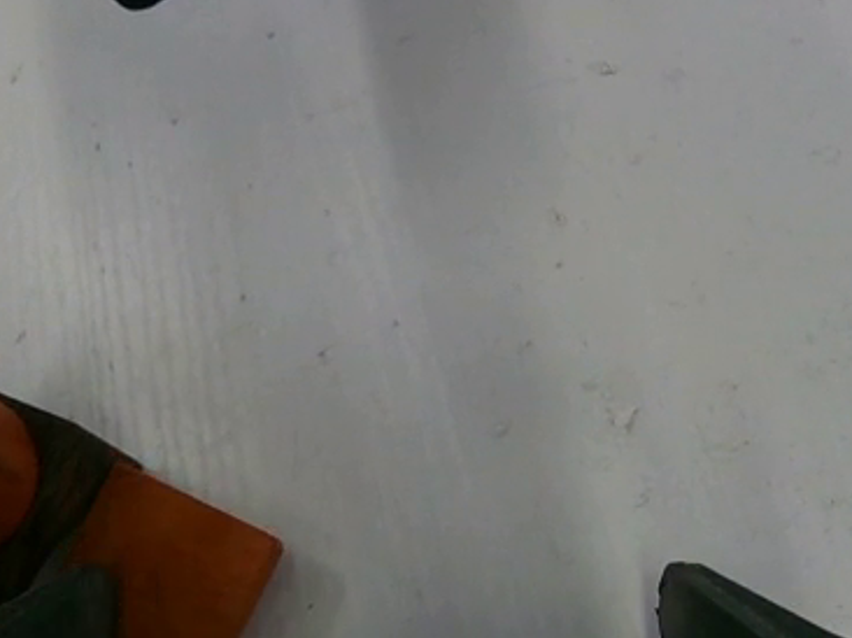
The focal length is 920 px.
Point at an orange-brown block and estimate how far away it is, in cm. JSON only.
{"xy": [189, 566], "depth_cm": 15.5}
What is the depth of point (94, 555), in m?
0.152
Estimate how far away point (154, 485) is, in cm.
15.4
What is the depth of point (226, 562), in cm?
15.6
